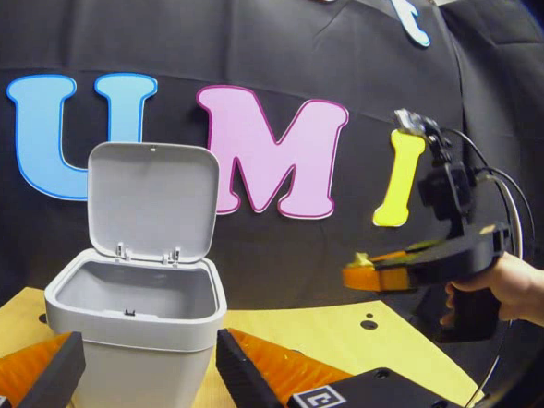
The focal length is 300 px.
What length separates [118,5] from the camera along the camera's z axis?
0.438 meters

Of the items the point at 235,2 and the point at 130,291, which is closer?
the point at 130,291

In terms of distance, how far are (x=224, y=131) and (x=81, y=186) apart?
33.7 centimetres

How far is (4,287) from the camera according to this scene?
0.542 meters

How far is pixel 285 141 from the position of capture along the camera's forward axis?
65.4cm

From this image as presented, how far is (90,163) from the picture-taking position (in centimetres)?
36.2

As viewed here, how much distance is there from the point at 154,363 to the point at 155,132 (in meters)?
0.489

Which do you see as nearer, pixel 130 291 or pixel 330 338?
pixel 130 291

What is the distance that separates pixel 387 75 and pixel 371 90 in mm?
86

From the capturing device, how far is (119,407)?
28.7 centimetres

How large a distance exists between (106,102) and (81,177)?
19.1 centimetres

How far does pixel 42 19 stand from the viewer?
373 millimetres

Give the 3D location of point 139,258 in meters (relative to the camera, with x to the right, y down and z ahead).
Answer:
(-0.210, 0.103, 0.437)

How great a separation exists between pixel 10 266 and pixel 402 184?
1128 mm

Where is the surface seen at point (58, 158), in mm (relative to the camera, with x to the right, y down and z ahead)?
(-432, -112, 486)

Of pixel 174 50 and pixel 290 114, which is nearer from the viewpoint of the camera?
pixel 174 50

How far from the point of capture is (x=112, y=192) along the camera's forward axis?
1.276ft

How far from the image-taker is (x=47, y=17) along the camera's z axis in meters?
0.376

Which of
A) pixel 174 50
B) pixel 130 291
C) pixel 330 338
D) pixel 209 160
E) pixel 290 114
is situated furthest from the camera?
pixel 330 338

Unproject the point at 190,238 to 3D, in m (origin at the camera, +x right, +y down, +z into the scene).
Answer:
(-0.126, 0.063, 0.450)

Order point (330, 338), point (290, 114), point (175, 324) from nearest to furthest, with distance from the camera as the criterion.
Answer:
point (175, 324) → point (290, 114) → point (330, 338)

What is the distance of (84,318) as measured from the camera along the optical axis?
0.753 feet

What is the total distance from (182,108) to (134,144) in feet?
0.758
